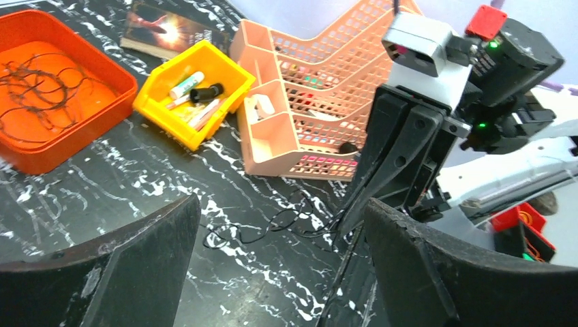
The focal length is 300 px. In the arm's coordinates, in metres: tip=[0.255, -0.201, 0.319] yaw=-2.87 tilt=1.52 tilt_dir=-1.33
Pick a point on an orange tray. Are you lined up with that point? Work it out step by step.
Orange tray: at (47, 129)
Where the gripper would land, going straight down: (164, 306)
Error right in the image: about -0.204 m
Error up in the image: about 0.204 m
Image right, in the arm's axes = (cos(yaw), sin(yaw)) = (cos(-2.87), sin(-2.87)) = (-0.963, -0.268)
Image up, in the arm's axes = (-sin(yaw), cos(yaw)) = (0.268, -0.963)
Move = error right * image right + error up * image up = -0.204 * (-0.963, -0.268) + 0.204 * (0.268, -0.963) = (0.251, -0.142) m
Goal = tip + move = (0.255, -0.201) + (0.251, -0.142) = (0.506, -0.343) m
Length of the move = sqrt(0.251^2 + (-0.142)^2) = 0.288 m
Lined up (within 0.02 m)? 0.288 >= 0.02, so no
